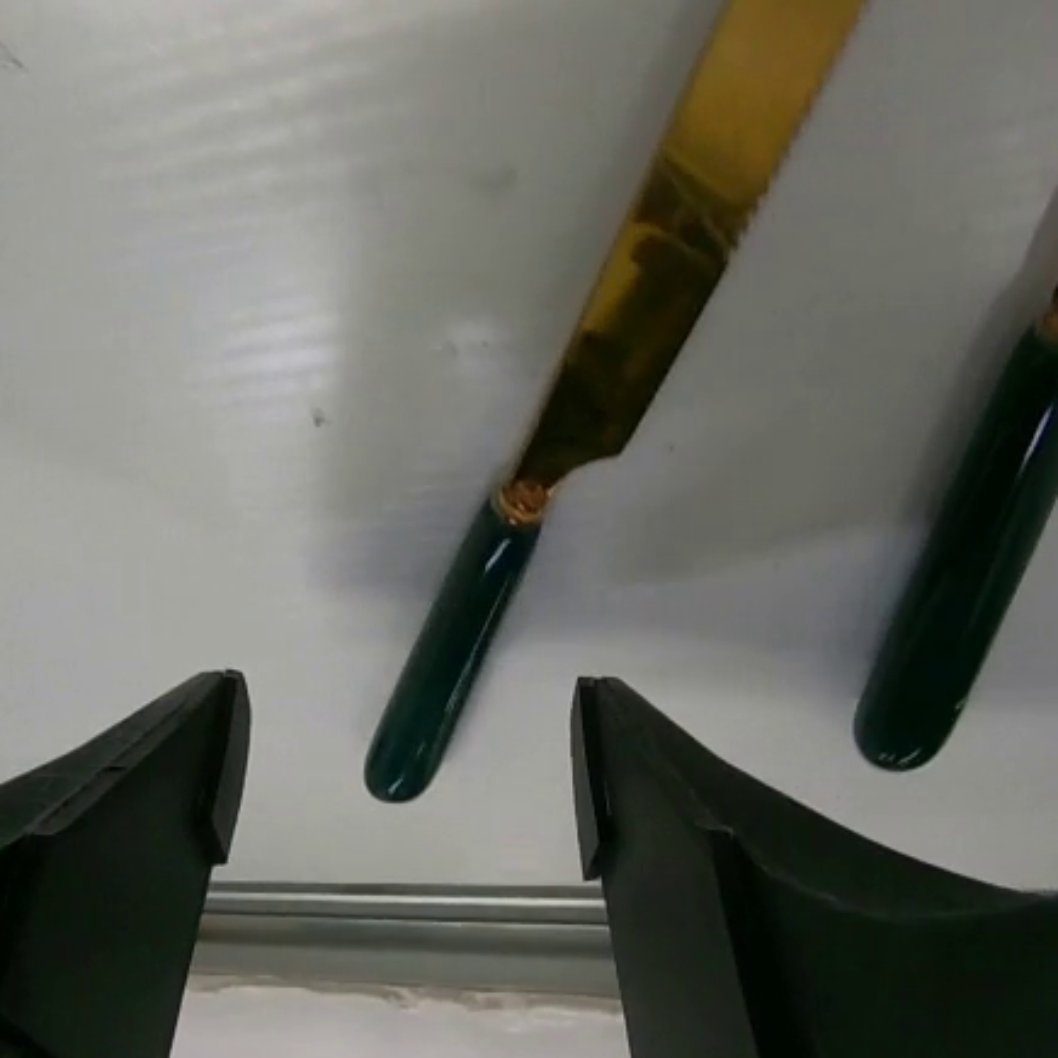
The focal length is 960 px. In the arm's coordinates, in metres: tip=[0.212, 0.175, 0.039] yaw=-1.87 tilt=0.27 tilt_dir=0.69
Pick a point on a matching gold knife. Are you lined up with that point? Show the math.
Matching gold knife: pixel (770, 54)
Spot straight below the gripper: (441, 600)
Offset right in the picture ≈ 0.037 m
Offset up in the picture ≈ 0.088 m
Picture right, in the arm's axes = (cos(yaw), sin(yaw)) = (cos(-1.87), sin(-1.87)) = (-0.295, -0.956)
Picture up, in the arm's axes = (-sin(yaw), cos(yaw)) = (0.956, -0.295)
Move = offset right * picture right + offset up * picture up = 0.037 * (-0.295, -0.956) + 0.088 * (0.956, -0.295) = (0.073, -0.061) m
New position = tip + move = (0.212, 0.175) + (0.073, -0.061) = (0.285, 0.114) m
Distance to move = sqrt(0.073^2 + (-0.061)^2) = 0.095 m
Lined up (within 0.02 m)? 0.095 >= 0.02, so no
